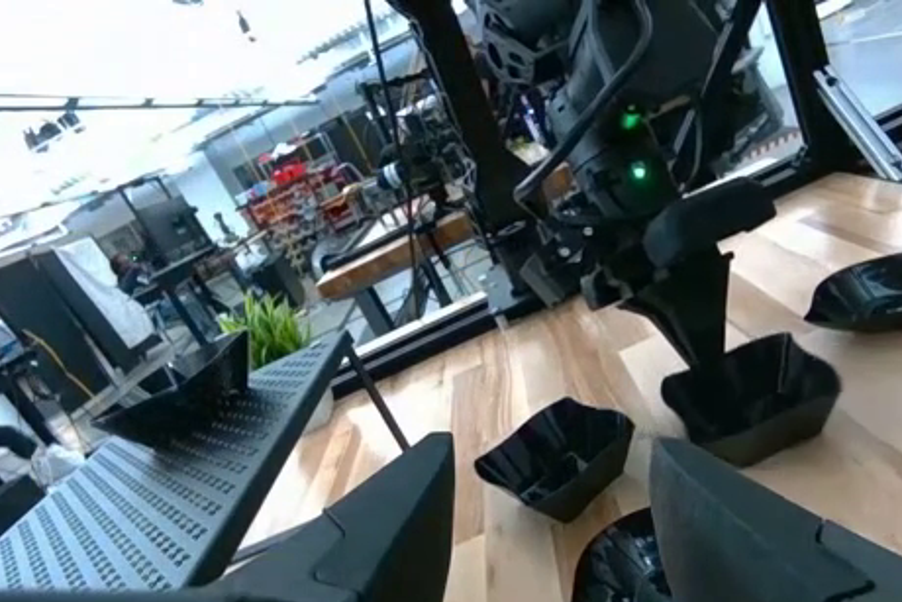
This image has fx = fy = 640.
**Question:** Determine the lateral and vertical displacement of the end effector required to align it with the perforated rack at (138, 528) in the end effector's frame. Answer in a sentence.
**Answer:** Move the gripper 20.0 cm to the left and 13.7 cm down.

**Question:** how far is the hand from the glossy black rounded plate at (883, 295) at the finger tips
Tell me briefly.
**Answer:** 39.4 cm from the fingertips.

**Question:** What is the depth gap between the gripper fingertips and the perforated rack at (138, 528), along the approach direction only? Tell me briefly.
**Answer:** Something like 17.7 cm.

